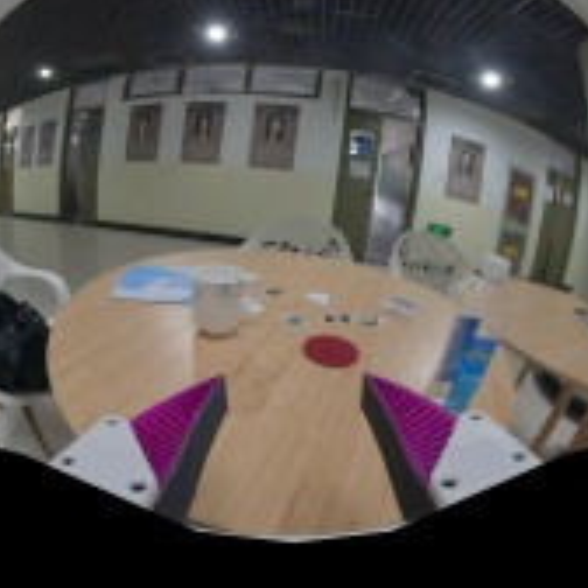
Q1. From where this photo was taken, how far away is the round light-wood table near column 271, row 477?
A1. Close to 0.25 m.

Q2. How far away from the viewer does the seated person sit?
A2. I can't see the seated person here.

Q3. Is the spot at column 64, row 176 in excess of 1.6 m from the lens? Write 1 for yes and 0 for no.
A3. 1

Q4. Could you check which is nearer to the camera, the spot at column 439, row 85 or the white cylindrical cup?
A4. The white cylindrical cup sits closer.

